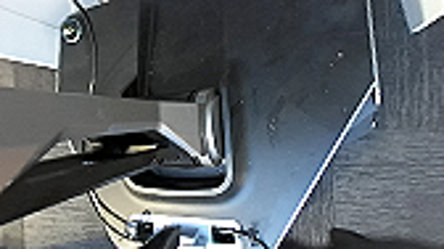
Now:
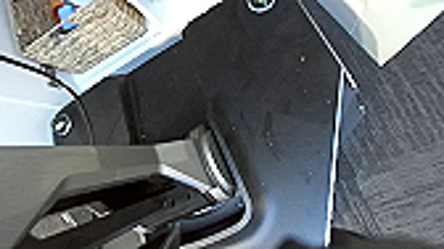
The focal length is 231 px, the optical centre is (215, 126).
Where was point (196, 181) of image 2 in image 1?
[189, 146]
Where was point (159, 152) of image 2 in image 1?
[162, 110]
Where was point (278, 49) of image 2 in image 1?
[320, 34]
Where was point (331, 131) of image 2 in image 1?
[333, 141]
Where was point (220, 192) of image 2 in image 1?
[207, 159]
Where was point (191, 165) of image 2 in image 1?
[189, 130]
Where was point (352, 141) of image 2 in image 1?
[348, 146]
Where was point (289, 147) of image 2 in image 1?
[288, 139]
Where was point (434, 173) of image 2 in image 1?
[406, 200]
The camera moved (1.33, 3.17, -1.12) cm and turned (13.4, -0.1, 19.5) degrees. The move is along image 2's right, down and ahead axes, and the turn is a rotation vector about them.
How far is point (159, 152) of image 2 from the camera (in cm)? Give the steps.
Same point in image 1: (162, 110)
Lens distortion: small
With the camera's turn undone = (162, 110) rotated by (-13.4, 0.1, -19.5) degrees = (168, 182)
Shift in y = 182 - 152 = 30 px
Pixels from centre = 182 - 126 = 56 px
Depth = (focal length × move down - pixels from centre × move ahead) / shift = (231 × 3.17 - 56 × (-1.12)) / 30 = (732.27 - (-62.72)) / 30 = 794.99 / 30 = 26.5 cm
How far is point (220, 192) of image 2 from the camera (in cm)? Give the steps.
Same point in image 1: (207, 159)
Lens distortion: small
With the camera's turn undone = (207, 159) rotated by (-13.4, 0.1, -19.5) degrees = (229, 217)
Shift in y = 217 - 192 = 25 px
Pixels from centre = 217 - 126 = 91 px
Depth = (focal length × move down - pixels from centre × move ahead) / shift = (231 × 3.17 - 91 × (-1.12)) / 25 = (732.27 - (-101.92)) / 25 = 834.19 / 25 = 33.4 cm
